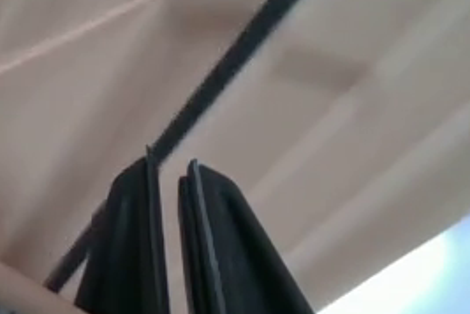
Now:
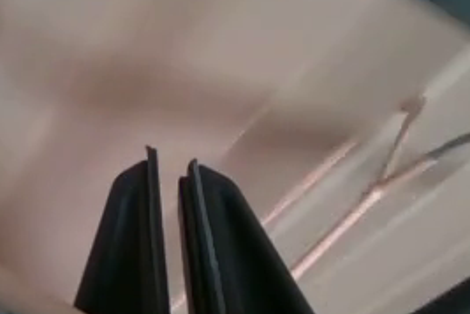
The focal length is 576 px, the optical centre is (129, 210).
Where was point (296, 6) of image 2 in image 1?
out of view
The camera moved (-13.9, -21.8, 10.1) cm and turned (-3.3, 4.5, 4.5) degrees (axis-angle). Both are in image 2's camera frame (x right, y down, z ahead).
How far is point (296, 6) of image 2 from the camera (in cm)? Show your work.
In image 1: out of view, so can't triangulate
Estimated depth: about 44.4 cm
